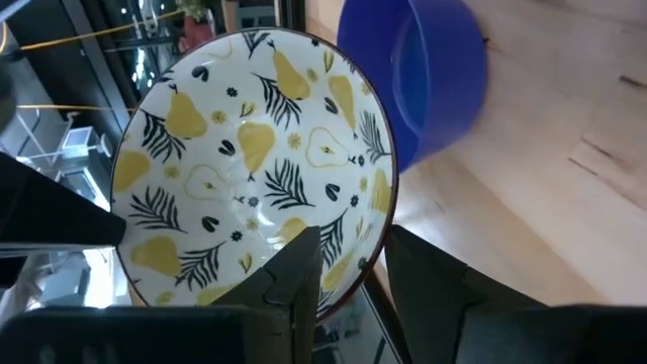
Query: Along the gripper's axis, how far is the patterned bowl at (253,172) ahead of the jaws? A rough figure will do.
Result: That'd be 7 cm.
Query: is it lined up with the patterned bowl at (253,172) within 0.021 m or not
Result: No.
